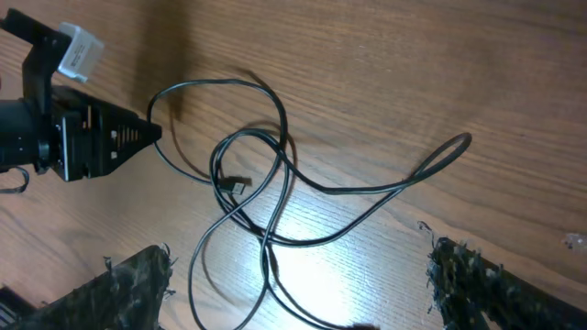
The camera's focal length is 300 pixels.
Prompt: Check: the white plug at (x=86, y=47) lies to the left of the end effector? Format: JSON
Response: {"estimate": true}

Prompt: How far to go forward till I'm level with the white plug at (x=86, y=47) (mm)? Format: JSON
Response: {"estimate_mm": 192}

